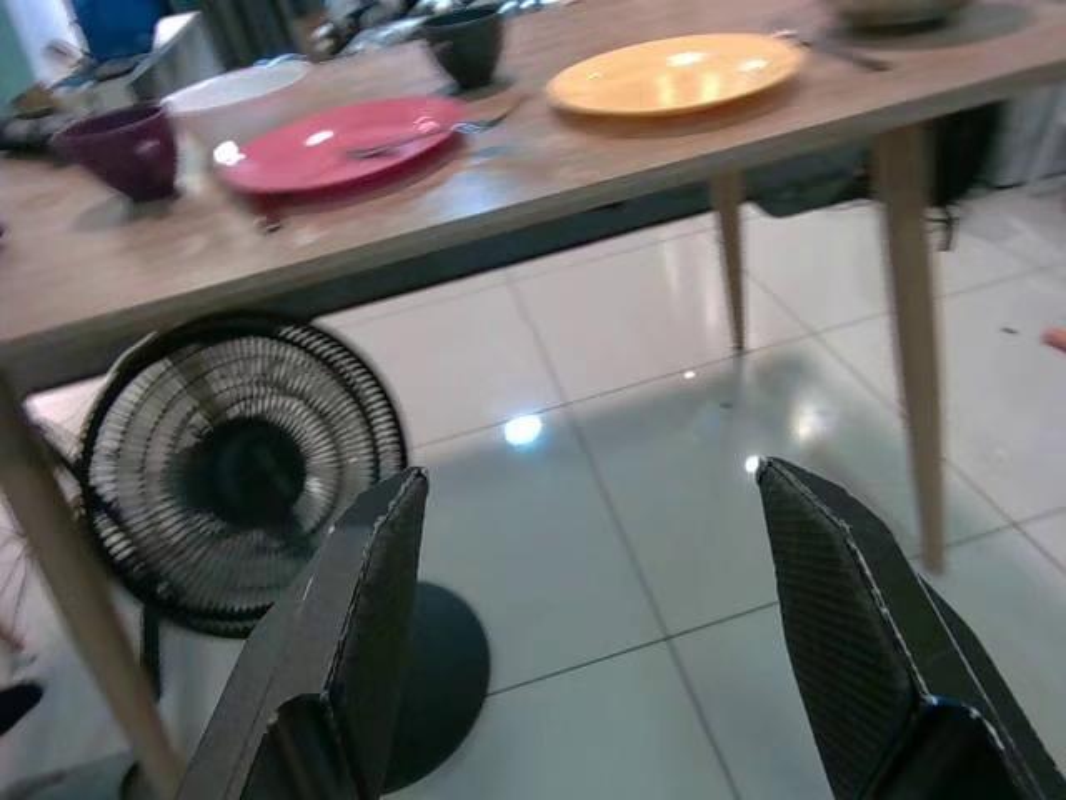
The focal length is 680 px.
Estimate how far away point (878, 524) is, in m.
0.086
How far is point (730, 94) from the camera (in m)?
0.543
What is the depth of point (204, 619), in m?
0.696
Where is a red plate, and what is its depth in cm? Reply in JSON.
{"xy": [302, 157], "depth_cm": 61.1}
